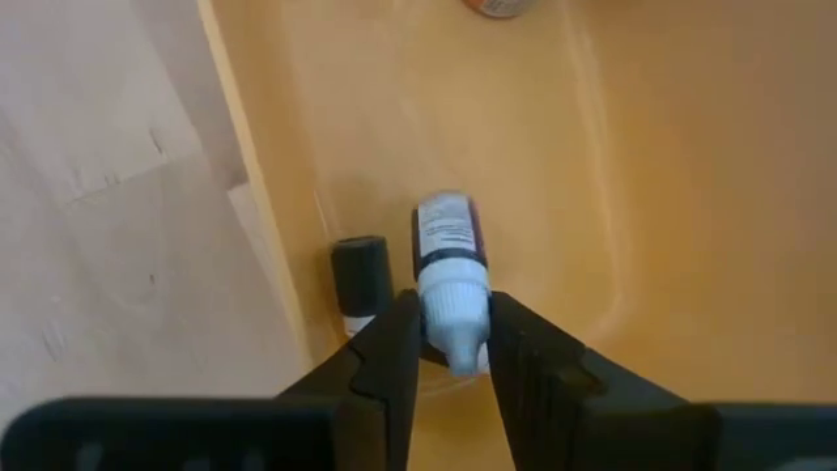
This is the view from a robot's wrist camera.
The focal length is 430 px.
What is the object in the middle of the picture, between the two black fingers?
It is a small bottle with a pale ribbed cap and a label.
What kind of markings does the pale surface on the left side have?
Wood grain with small dark knots
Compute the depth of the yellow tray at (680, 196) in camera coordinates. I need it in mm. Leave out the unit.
153
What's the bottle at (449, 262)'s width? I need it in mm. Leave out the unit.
17
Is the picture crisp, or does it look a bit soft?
The picture looks somewhat soft and blurry, so the fine print can't be read clearly.
